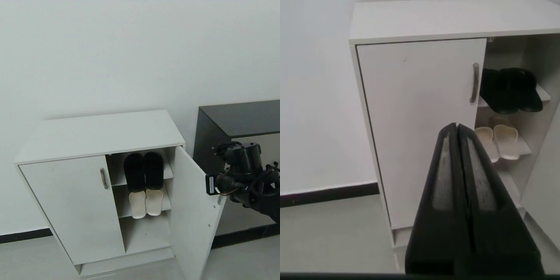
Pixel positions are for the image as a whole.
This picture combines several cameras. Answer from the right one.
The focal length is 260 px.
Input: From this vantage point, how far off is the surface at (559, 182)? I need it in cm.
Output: 70.7 centimetres
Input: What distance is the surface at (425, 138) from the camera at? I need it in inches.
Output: 23.6 inches
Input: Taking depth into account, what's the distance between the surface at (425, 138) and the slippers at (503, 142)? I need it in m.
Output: 0.342 metres
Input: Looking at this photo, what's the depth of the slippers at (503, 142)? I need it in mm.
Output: 820 millimetres
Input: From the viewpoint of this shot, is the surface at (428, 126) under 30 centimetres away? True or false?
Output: false
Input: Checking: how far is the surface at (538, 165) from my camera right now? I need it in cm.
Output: 77.7 centimetres
